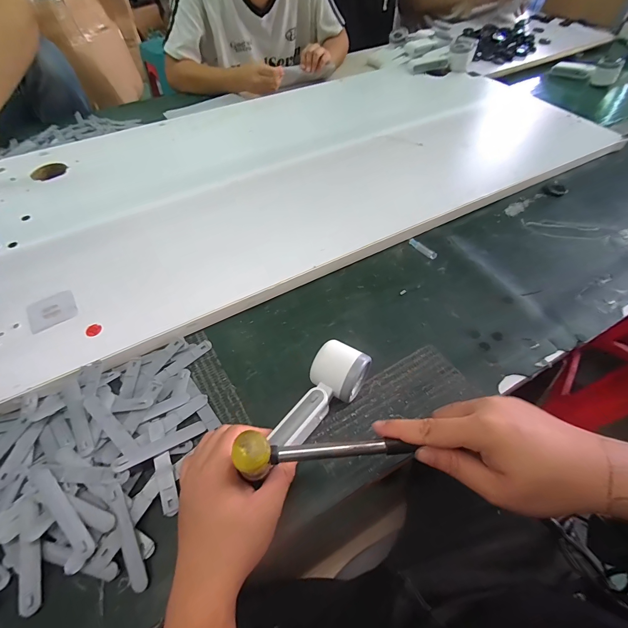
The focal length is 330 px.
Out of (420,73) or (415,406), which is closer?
(415,406)

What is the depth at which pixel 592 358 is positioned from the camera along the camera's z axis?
43.01 inches

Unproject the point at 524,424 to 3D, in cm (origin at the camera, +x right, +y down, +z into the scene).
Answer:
(16.4, 8.6, 25.7)

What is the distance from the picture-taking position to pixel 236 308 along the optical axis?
468mm

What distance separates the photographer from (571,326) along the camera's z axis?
0.443 metres

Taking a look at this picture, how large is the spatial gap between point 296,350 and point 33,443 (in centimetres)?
29.6

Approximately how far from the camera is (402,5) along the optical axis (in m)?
1.218

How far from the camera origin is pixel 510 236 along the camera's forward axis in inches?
21.95

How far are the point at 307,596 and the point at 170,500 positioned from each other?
0.257 meters

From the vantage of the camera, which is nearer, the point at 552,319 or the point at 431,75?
the point at 552,319

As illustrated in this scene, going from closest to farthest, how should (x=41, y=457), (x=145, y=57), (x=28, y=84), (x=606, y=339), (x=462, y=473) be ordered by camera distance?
(x=462, y=473), (x=41, y=457), (x=28, y=84), (x=606, y=339), (x=145, y=57)

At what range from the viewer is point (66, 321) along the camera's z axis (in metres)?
0.432

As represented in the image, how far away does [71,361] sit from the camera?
0.401m

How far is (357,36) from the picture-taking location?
3.667 ft

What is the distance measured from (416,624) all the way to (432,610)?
0.022m

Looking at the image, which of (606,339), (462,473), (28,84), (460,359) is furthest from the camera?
(606,339)

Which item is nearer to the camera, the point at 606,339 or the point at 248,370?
the point at 248,370

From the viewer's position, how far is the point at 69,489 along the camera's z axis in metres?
0.313

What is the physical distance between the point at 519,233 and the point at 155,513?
647 mm

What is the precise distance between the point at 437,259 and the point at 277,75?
684 mm

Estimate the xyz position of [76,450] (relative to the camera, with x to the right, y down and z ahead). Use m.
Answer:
(-0.242, 0.139, 0.335)

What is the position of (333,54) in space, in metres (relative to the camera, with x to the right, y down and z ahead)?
(0.060, -0.804, 1.024)

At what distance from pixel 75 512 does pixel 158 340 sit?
19.2cm
